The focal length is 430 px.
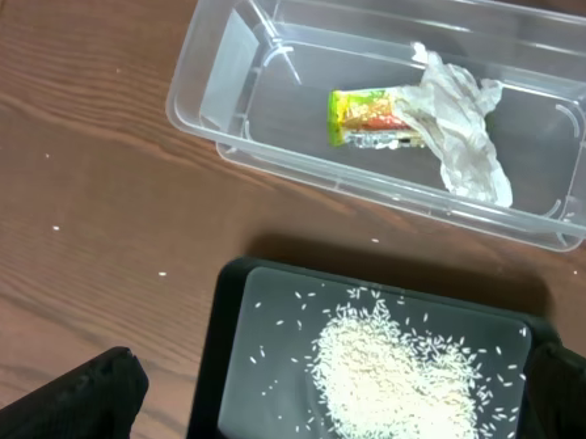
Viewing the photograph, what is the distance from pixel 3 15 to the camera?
504 millimetres

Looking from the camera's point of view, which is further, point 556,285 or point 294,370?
point 294,370

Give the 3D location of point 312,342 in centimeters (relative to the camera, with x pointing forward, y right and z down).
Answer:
(37.4, 1.8, 10.8)

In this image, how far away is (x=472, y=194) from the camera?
0.327 metres

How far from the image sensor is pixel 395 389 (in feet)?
1.153

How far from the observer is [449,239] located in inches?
13.94

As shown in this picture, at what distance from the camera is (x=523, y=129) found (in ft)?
1.123

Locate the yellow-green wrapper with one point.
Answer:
(369,119)

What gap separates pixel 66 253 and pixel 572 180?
48.1 centimetres

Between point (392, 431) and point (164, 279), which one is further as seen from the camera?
point (164, 279)

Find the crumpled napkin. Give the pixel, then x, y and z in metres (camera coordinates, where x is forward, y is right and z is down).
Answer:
(464,130), at (0.308, 0.129, -0.067)

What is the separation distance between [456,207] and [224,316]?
0.222 m

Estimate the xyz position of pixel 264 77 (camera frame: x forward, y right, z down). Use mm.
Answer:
(408, -27, -135)

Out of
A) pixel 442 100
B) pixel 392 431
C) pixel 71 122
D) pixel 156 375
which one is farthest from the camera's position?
pixel 71 122

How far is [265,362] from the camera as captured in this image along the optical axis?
1.261 ft

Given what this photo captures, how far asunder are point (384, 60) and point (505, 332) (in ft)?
0.842

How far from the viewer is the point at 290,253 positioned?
391 millimetres

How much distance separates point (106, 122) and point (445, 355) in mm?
399

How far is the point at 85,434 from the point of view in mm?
81

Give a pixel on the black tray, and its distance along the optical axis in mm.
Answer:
(278, 353), 382 mm
